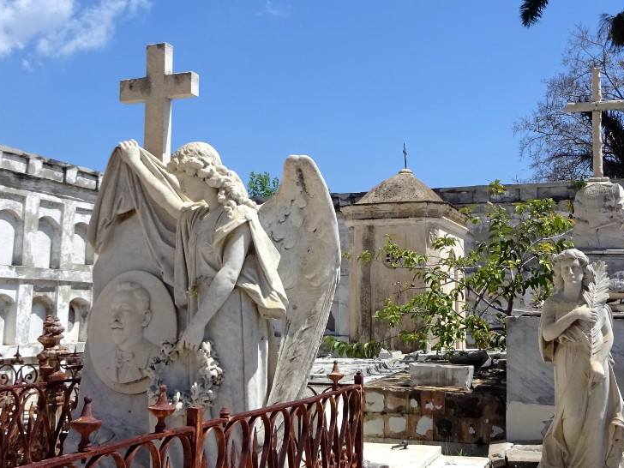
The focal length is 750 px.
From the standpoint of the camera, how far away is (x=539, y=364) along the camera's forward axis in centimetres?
671

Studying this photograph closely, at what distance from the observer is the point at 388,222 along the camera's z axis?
1232 cm

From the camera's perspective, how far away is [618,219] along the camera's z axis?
8178 millimetres

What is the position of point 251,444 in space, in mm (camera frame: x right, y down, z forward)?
(-247, 863, 3062)

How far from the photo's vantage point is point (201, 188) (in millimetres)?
4192

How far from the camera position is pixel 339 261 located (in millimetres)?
4450

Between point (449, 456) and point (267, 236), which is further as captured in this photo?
point (449, 456)

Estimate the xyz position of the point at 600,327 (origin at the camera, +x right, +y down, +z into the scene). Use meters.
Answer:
(2.07, 0.67, 5.29)

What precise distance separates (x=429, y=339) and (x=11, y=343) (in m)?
9.75

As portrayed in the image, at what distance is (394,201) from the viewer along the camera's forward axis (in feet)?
40.4

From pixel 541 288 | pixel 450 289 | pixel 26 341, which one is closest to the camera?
pixel 541 288

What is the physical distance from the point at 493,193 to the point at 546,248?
4.95ft

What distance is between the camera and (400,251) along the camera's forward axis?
9.98 meters

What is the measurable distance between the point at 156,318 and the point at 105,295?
35cm

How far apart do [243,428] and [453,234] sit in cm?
1070

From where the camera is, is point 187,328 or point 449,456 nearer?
point 187,328

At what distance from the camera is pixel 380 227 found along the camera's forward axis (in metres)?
12.4

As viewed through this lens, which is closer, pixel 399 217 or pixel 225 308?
pixel 225 308

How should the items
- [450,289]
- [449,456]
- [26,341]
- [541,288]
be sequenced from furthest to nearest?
[26,341]
[450,289]
[541,288]
[449,456]

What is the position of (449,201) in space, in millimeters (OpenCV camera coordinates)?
(3941, -920, 21239)

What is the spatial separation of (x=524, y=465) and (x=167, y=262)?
3.48m

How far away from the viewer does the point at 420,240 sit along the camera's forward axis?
1203 cm

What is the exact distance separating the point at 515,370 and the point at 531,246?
3465 millimetres
